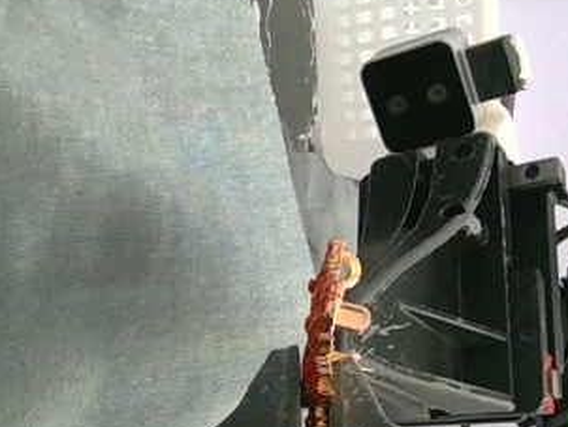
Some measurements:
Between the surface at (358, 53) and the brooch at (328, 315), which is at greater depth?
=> surface at (358, 53)
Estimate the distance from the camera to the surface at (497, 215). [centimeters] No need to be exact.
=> 25
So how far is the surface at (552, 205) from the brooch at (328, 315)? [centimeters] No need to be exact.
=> 16
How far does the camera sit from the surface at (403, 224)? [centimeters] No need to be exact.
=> 25
